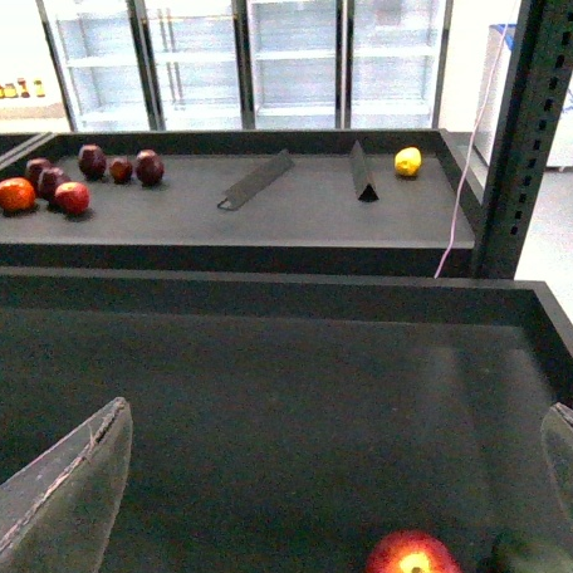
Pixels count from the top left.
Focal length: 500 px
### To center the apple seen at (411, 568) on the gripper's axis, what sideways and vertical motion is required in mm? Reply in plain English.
Lining the jaws up with the apple seen at (411, 568) requires a translation of 86 mm to the right and 318 mm down.

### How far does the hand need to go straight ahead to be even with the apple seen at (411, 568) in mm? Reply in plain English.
The approach-axis offset between the TCP and the apple seen at (411, 568) is 169 mm.

